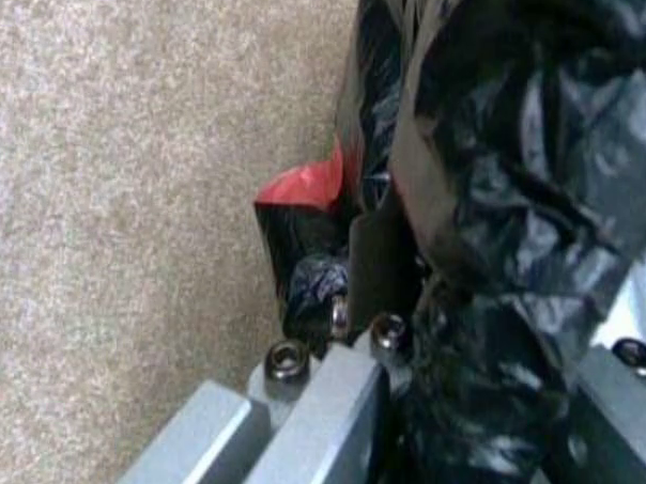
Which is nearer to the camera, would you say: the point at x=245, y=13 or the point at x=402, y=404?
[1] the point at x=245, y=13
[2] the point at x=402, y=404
2
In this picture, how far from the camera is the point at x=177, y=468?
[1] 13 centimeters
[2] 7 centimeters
2
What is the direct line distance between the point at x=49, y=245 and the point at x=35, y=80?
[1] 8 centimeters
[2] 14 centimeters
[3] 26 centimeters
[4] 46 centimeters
1
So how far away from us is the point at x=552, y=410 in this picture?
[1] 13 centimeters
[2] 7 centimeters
2
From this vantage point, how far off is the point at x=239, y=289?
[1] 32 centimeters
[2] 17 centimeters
1
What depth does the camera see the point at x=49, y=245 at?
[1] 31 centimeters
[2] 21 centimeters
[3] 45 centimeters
1
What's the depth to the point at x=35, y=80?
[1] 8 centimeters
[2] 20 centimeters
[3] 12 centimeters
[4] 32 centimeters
4
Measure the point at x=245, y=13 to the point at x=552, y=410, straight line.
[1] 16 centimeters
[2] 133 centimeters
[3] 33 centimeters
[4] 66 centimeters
3
